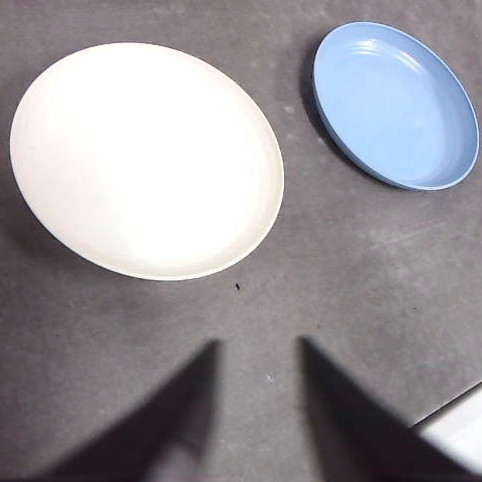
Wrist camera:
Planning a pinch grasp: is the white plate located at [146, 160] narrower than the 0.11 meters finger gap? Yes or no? no
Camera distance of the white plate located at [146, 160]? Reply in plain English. The z-distance from the camera to the white plate located at [146, 160] is 0.362 meters.
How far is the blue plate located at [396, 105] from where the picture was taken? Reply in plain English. Seen from the camera, the blue plate located at [396, 105] lies at a depth of 0.495 meters.
